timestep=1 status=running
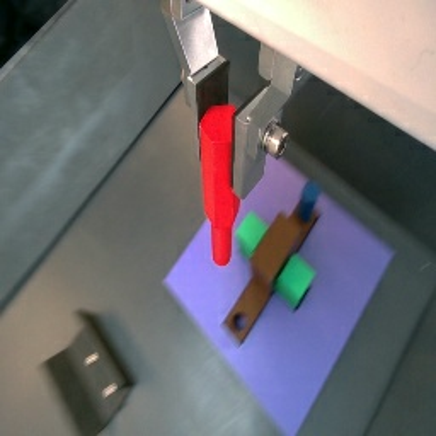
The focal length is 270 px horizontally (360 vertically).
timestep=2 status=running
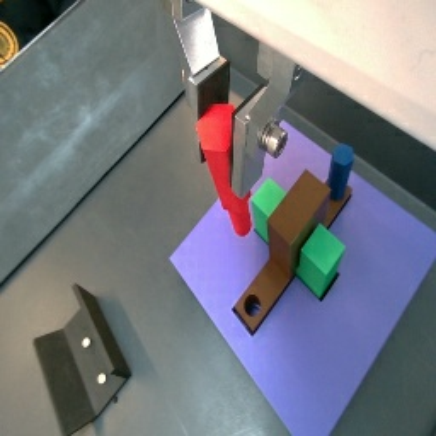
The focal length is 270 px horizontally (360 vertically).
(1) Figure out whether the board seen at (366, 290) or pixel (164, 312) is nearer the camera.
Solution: The board seen at (366, 290)
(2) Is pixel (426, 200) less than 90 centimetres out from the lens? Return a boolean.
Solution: True
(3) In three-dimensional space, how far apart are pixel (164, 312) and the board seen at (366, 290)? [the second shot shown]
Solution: Approximately 26.4 centimetres
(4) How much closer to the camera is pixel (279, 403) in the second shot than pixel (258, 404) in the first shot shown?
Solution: 11.2 centimetres
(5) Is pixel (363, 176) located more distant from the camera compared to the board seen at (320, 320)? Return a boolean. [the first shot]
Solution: True
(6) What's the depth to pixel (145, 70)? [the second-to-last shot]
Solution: Approximately 54.5 centimetres
